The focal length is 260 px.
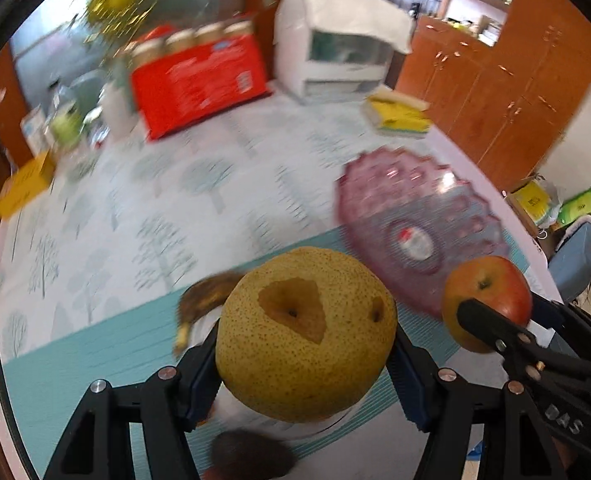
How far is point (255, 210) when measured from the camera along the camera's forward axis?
0.35 metres

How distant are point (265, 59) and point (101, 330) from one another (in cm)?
66.3

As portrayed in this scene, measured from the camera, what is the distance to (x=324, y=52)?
0.43 meters

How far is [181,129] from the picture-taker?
1.485ft

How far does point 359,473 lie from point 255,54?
723 millimetres

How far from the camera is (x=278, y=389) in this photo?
0.07 metres

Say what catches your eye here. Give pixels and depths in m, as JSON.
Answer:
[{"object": "yellow pear", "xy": [305, 335], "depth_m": 0.074}, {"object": "desk", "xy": [147, 233], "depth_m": 0.315}]

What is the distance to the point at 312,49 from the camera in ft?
1.36

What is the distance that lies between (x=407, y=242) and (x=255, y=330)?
321 mm

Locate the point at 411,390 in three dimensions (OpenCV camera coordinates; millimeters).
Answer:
(39, 50, 68)

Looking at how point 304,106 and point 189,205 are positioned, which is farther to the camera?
point 304,106

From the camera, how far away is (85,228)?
0.31m

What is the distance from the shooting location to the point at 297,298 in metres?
0.08

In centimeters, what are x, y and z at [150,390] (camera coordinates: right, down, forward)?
(-4.6, 4.6, 6.0)

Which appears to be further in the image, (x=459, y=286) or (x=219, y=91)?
(x=219, y=91)

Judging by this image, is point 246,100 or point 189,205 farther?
point 246,100

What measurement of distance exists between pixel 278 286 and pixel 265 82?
568mm

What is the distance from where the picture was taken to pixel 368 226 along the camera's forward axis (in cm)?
32.9
